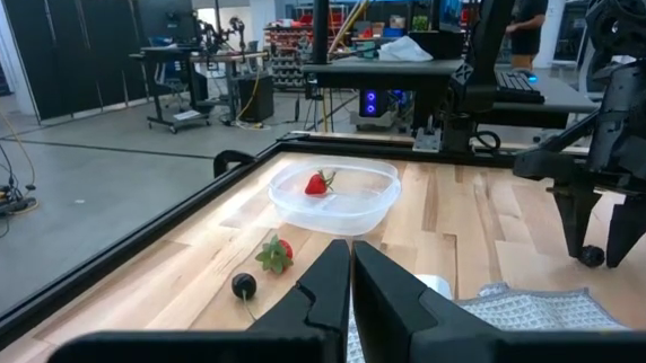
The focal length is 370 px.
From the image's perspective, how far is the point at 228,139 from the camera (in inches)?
141.26

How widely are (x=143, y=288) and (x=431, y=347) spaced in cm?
39.0

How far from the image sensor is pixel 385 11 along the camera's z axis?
4.223m

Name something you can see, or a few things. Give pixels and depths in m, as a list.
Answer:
- strawberry [315,185]: 0.563 m

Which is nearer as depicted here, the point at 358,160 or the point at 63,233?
the point at 358,160

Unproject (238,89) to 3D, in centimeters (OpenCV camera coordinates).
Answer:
(-93.1, -101.4, 404.7)

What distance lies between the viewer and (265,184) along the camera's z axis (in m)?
0.634

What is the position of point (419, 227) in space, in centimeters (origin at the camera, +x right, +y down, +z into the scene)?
(12.7, 6.0, 48.2)

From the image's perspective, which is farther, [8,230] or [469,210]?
[8,230]

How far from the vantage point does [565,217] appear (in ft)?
1.321

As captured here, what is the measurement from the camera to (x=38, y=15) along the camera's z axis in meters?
3.714

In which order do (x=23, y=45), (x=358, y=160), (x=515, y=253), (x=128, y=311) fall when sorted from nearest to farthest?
(x=128, y=311) < (x=515, y=253) < (x=358, y=160) < (x=23, y=45)

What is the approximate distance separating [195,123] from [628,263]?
424.5 cm

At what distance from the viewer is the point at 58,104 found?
4.025 m

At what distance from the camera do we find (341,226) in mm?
462

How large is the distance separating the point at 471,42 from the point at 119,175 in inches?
109.71

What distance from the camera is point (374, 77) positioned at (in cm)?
101.1

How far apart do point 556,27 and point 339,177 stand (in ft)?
15.108
